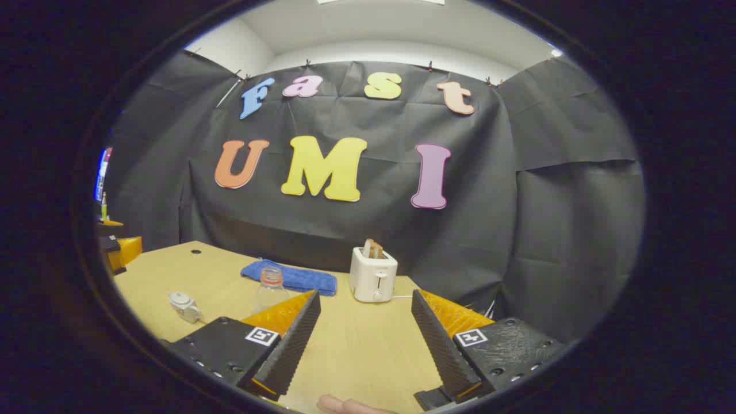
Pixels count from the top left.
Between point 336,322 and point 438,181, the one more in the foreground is point 336,322.
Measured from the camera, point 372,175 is 74.2 cm away.
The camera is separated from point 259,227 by 74.7 cm.
